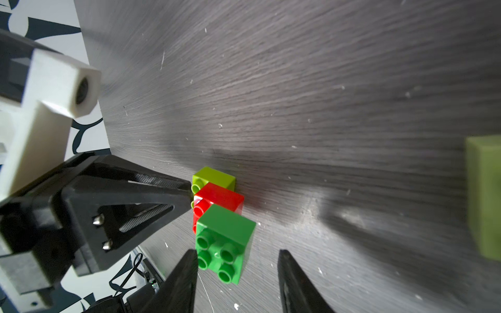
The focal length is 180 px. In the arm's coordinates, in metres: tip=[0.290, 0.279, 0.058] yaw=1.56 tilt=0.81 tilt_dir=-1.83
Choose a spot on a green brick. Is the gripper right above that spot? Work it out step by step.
Green brick: pixel (223, 241)
Going straight down, the gripper lands at: (242, 258)
Offset right in the image ≈ -0.008 m
Offset up in the image ≈ 0.008 m
Image right, in the arm's axes = (cos(yaw), sin(yaw)) = (cos(1.56), sin(1.56)) = (0.011, 1.000)
Image up, in the arm's axes = (-sin(yaw), cos(yaw)) = (-1.000, 0.011)
Move = offset right · image right + offset up · image up = -0.008 · (0.011, 1.000) + 0.008 · (-1.000, 0.011) = (-0.008, -0.008) m
Goal = tip + move = (0.290, 0.279) + (-0.008, -0.008) = (0.282, 0.271) m
Distance to move = √((-0.008)² + (-0.008)²) = 0.011 m
Lined up (within 0.02 m)? 0.011 < 0.02, so yes
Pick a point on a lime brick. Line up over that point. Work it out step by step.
Lime brick: pixel (207, 175)
Going straight down, the gripper lands at: (242, 258)
Offset right in the image ≈ -0.063 m
Offset up in the image ≈ 0.021 m
Image right, in the arm's axes = (cos(yaw), sin(yaw)) = (cos(1.56), sin(1.56)) = (0.011, 1.000)
Image up, in the arm's axes = (-sin(yaw), cos(yaw)) = (-1.000, 0.011)
Move = offset right · image right + offset up · image up = -0.063 · (0.011, 1.000) + 0.021 · (-1.000, 0.011) = (-0.022, -0.063) m
Goal = tip + move = (0.290, 0.279) + (-0.022, -0.063) = (0.268, 0.216) m
Distance to move = √((-0.022)² + (-0.063)²) = 0.067 m
Lined up before the move (within 0.02 m)? 0.067 ≥ 0.02, so no
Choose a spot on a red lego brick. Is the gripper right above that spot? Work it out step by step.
Red lego brick: pixel (213, 194)
Going straight down, the gripper lands at: (242, 258)
Offset right in the image ≈ -0.042 m
Offset up in the image ≈ 0.016 m
Image right, in the arm's axes = (cos(yaw), sin(yaw)) = (cos(1.56), sin(1.56)) = (0.011, 1.000)
Image up, in the arm's axes = (-sin(yaw), cos(yaw)) = (-1.000, 0.011)
Move = offset right · image right + offset up · image up = -0.042 · (0.011, 1.000) + 0.016 · (-1.000, 0.011) = (-0.016, -0.042) m
Goal = tip + move = (0.290, 0.279) + (-0.016, -0.042) = (0.274, 0.237) m
Distance to move = √((-0.016)² + (-0.042)²) = 0.045 m
Lined up (within 0.02 m)? 0.045 ≥ 0.02, so no
